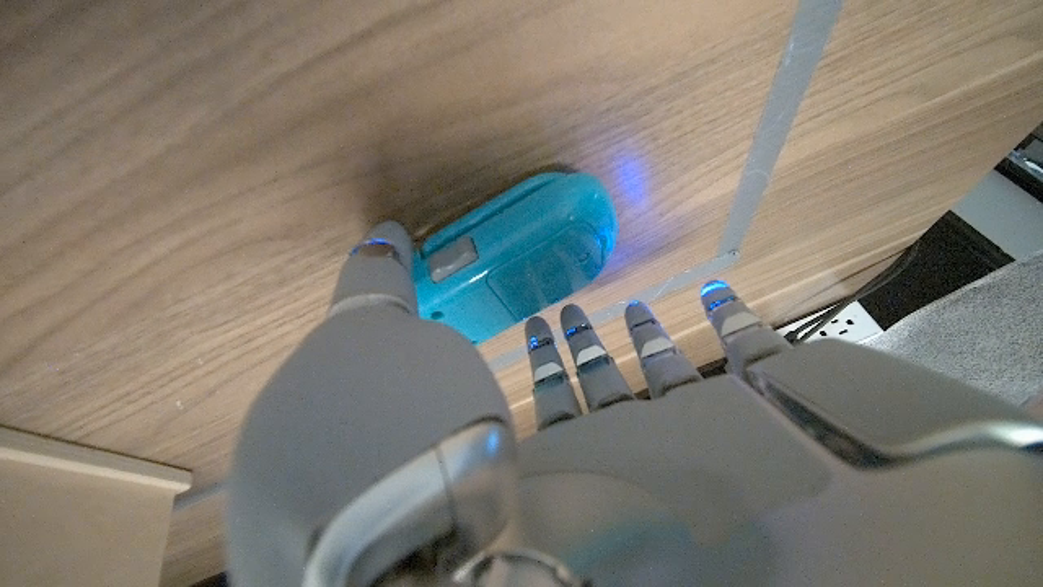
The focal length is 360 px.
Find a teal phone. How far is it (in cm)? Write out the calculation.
Pixel: (514, 263)
Endpoints: (486, 203), (546, 307)
Apparent size = sqrt((546 - 486)^2 + (307 - 203)^2) = 120 px
Real size ≈ 4.7 cm
Depth = focal length * real size / apparent size = 360 * 4.7 / 120 = 14.1 cm
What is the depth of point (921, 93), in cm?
17.6
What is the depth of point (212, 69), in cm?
8.9
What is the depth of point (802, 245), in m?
0.268
